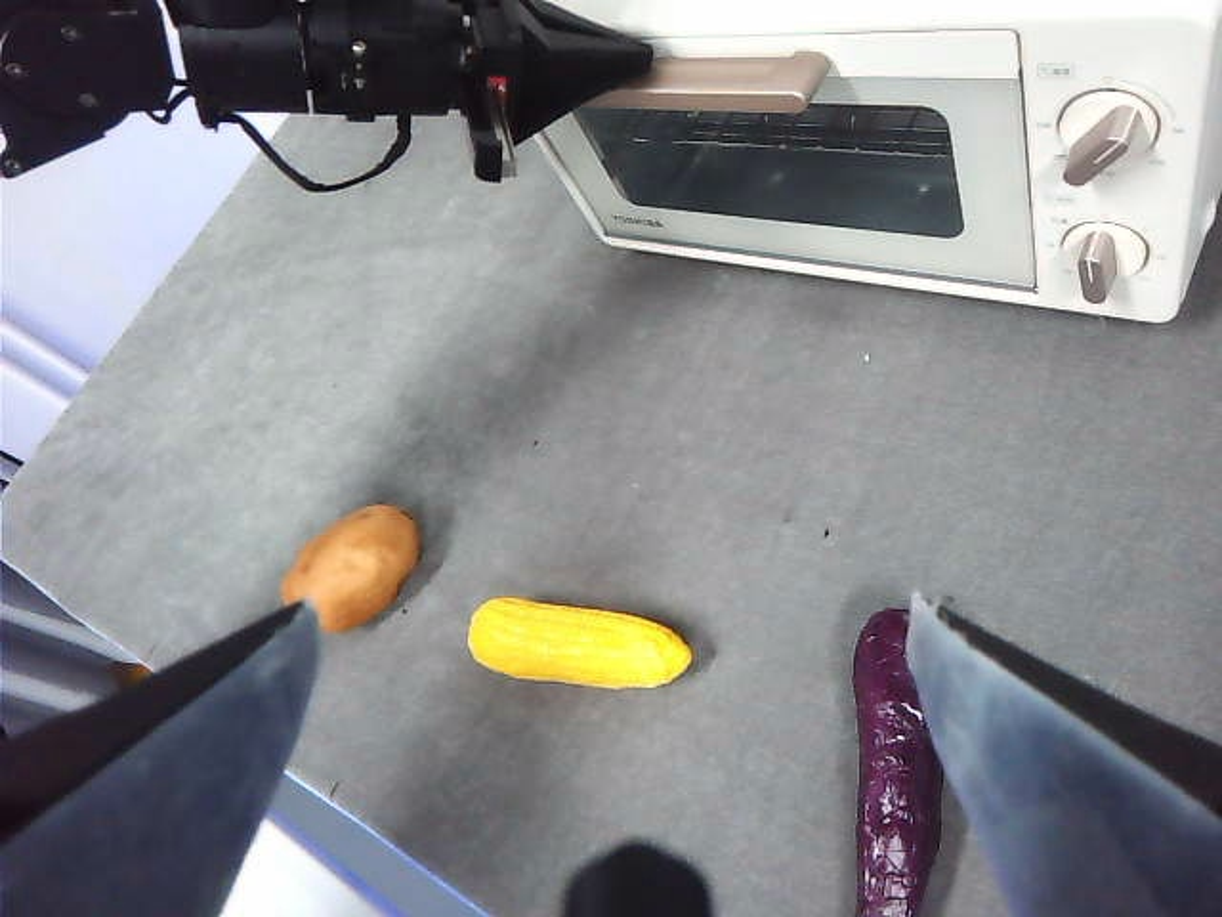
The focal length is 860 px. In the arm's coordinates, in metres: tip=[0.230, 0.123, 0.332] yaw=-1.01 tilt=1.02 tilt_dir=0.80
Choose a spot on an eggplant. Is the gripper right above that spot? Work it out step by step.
Eggplant: pixel (898, 767)
Going straight down, the gripper lands at: (870, 900)
Offset right in the image ≈ 0.021 m
Offset up in the image ≈ 0.048 m
Image right, in the arm's axes = (cos(yaw), sin(yaw)) = (cos(-1.01), sin(-1.01)) = (0.532, -0.847)
Image up, in the arm's axes = (-sin(yaw), cos(yaw)) = (0.847, 0.532)
Move = offset right × image right + offset up × image up = 0.021 × (0.532, -0.847) + 0.048 × (0.847, 0.532) = (0.052, 0.008) m
Target = tip + move = (0.230, 0.123) + (0.052, 0.008) = (0.282, 0.131) m
Length of the move = √(0.052² + 0.008²) = 0.053 m
Lined up (within 0.02 m)? 0.053 ≥ 0.02, so no
